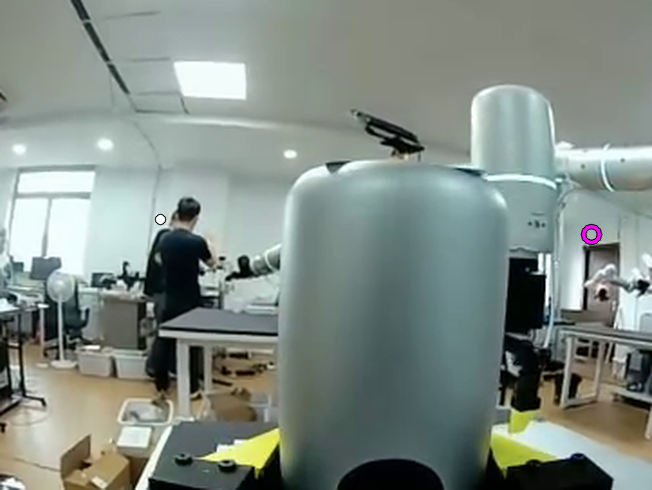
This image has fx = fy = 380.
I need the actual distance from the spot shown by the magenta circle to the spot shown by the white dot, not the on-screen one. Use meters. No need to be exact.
around 6.8m

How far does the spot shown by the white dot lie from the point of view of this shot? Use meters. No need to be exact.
around 5.0m

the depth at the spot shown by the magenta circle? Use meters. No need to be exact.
around 5.4m

